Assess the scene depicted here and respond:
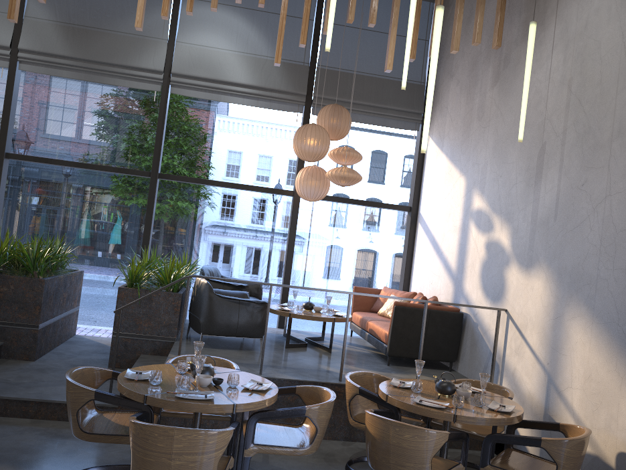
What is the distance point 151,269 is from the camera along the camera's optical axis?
7.39m

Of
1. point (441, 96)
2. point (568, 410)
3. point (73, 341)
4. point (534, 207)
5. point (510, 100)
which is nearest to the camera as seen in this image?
point (568, 410)

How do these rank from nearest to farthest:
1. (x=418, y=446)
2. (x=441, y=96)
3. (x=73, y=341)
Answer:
(x=418, y=446) → (x=73, y=341) → (x=441, y=96)

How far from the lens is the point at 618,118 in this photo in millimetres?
4523

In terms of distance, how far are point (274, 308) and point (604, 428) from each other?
4.10 meters

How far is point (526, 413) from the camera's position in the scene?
209 inches

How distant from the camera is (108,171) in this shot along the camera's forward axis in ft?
27.7

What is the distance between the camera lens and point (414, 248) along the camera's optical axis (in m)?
9.02

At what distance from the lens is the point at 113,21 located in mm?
8409

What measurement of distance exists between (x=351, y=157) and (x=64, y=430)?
463 centimetres

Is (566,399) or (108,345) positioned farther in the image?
(108,345)

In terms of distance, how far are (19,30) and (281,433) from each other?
695cm

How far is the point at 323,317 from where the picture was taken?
7.07 m

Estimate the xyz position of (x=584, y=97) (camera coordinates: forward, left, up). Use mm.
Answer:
(5000, -2298, 1163)

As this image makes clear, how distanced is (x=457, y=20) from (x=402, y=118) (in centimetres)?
283

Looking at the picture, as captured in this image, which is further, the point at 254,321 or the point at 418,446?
the point at 254,321

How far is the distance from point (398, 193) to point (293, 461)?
22.5m

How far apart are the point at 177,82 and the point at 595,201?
19.7ft

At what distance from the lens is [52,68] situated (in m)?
8.30

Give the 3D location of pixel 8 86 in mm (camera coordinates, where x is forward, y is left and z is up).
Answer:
(8184, 4194, 2052)

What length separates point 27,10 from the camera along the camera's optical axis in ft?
27.0

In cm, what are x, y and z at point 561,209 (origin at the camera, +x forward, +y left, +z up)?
(515, -216, 22)

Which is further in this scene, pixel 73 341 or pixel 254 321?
pixel 73 341
